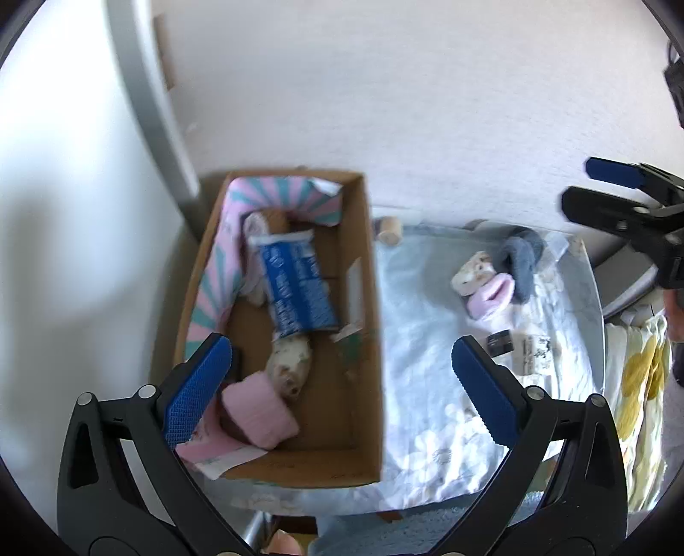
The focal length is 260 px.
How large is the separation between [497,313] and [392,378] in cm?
19.8

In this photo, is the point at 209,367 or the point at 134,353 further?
the point at 134,353

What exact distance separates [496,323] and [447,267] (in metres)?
0.127

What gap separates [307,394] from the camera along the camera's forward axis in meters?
0.302

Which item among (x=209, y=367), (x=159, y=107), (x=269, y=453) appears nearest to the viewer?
(x=209, y=367)

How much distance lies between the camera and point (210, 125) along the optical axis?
239mm

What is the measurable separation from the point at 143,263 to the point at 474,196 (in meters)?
0.439

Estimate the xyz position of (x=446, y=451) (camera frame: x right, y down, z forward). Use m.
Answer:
(0.147, 0.239, 0.288)

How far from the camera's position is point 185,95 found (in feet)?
0.642

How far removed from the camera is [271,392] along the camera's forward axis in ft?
0.838

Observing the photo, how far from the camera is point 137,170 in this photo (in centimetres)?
17.8

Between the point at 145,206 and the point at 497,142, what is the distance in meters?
0.409

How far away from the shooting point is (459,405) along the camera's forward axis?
319mm

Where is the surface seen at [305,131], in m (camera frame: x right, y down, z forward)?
(-0.039, -0.167, 0.264)

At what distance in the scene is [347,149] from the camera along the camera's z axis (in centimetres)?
28.4

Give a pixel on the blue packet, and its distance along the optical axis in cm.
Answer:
(296, 291), 30.7 cm

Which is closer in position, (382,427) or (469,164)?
(382,427)

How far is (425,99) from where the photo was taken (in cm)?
21.9
